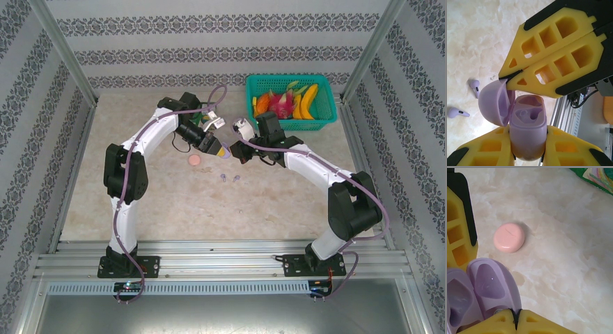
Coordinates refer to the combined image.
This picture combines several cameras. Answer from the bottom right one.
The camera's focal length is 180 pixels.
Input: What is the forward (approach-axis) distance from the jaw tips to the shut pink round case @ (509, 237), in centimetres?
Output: 18.7
